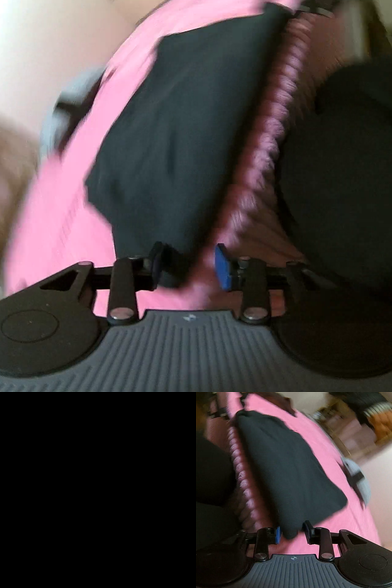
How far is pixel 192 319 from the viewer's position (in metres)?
0.06

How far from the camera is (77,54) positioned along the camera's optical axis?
1135mm

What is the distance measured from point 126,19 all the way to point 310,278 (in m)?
1.87

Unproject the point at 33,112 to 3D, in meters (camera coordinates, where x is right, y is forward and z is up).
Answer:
(-0.979, 1.059, 0.512)

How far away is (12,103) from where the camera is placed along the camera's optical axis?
94.2cm

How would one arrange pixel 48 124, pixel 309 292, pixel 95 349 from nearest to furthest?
pixel 95 349, pixel 309 292, pixel 48 124

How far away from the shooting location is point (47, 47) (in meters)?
0.98

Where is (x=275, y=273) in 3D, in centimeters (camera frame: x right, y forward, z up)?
(3.4, 9.0, -3.3)

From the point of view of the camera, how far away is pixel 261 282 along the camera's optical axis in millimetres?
82

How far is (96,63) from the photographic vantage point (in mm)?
1236

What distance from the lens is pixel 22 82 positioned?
37.23 inches

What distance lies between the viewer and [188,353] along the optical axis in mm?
49

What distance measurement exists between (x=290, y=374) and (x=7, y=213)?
2.24 meters

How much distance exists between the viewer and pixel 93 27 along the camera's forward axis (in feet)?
3.72

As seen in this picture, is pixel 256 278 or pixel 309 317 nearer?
pixel 309 317

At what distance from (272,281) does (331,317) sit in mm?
35

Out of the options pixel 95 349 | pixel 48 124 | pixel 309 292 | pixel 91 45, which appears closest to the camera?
pixel 95 349

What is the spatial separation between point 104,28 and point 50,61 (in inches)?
18.06

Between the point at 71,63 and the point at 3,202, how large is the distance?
1308mm

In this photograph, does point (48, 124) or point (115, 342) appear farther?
point (48, 124)

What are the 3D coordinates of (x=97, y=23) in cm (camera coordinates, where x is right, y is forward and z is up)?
(-68.4, 114.3, 120.3)

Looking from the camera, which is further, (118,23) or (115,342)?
(118,23)

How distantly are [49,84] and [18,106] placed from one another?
0.24 meters
